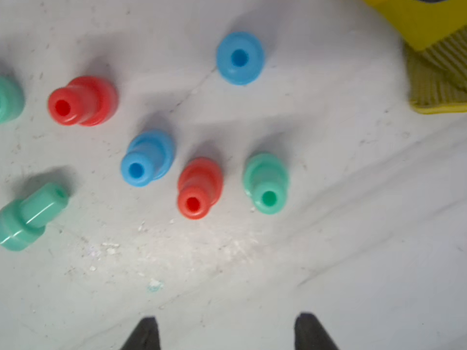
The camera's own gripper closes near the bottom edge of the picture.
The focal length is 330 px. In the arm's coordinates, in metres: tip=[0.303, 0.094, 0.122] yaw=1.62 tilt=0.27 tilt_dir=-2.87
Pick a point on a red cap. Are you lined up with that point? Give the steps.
Red cap: pixel (83, 104)
Spot straight below the gripper: (238, 197)
Gap right in the image ≈ -0.075 m
Gap up in the image ≈ 0.056 m
Image right, in the arm's axes = (cos(yaw), sin(yaw)) = (cos(1.62), sin(1.62)) = (-0.049, 0.999)
Image up, in the arm's axes = (-sin(yaw), cos(yaw)) = (-0.999, -0.049)
Move = gap right * image right + gap up * image up = -0.075 * (-0.049, 0.999) + 0.056 * (-0.999, -0.049) = (-0.052, -0.078) m
New position = tip + move = (0.303, 0.094) + (-0.052, -0.078) = (0.251, 0.016) m
Length of the move = sqrt((-0.052)^2 + (-0.078)^2) = 0.094 m
Lined up (within 0.02 m)? 0.094 >= 0.02, so no
